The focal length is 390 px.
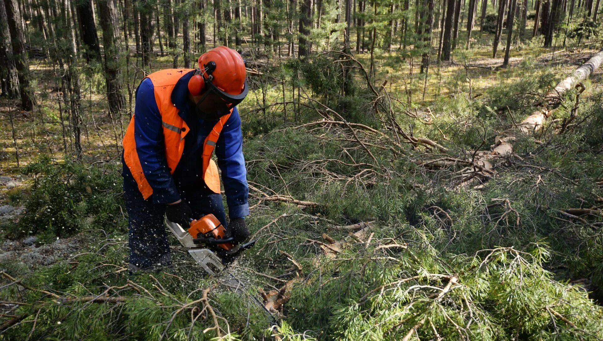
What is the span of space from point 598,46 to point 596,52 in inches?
138

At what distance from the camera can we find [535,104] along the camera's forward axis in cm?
684

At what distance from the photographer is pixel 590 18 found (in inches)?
808

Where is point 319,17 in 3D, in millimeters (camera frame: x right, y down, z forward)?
(474, -4074, 10281)

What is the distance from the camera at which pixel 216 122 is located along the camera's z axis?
2.54m

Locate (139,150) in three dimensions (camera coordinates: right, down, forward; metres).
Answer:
(-0.97, -0.12, 2.30)

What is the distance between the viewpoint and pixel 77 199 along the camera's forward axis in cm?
409

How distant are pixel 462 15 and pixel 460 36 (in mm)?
12683

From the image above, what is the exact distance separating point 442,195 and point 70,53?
564 centimetres

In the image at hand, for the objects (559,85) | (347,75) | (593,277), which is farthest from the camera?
(559,85)

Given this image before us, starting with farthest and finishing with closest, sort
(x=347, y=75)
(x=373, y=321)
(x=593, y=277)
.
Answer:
(x=347, y=75) > (x=593, y=277) > (x=373, y=321)

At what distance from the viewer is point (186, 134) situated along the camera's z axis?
242cm

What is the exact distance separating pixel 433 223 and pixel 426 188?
607 mm

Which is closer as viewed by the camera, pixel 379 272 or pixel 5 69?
pixel 379 272

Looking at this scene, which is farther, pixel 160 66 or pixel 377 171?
pixel 160 66

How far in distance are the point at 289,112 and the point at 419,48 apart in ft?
18.6

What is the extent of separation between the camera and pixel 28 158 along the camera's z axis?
6797 millimetres

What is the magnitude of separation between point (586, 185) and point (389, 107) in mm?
2339

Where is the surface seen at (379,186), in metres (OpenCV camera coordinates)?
(0.66, 0.13, 3.26)

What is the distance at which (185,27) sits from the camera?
9.05 metres

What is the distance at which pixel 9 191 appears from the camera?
5.44 meters

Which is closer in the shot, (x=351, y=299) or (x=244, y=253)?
(x=351, y=299)

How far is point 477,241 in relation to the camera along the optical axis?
2.80 m
